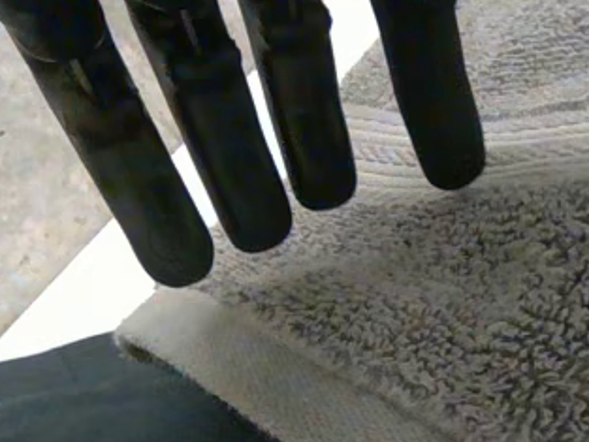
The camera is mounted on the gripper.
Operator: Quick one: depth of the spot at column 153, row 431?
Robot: 13.9 centimetres, roughly.
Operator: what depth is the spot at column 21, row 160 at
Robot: About 52.6 centimetres.
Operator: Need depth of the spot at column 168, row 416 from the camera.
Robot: That's 14.4 centimetres.
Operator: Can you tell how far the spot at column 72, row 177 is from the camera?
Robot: That's 54.0 centimetres.
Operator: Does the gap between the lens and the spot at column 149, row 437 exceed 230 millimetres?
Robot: No
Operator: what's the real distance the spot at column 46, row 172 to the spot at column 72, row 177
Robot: My estimate is 1.7 centimetres.
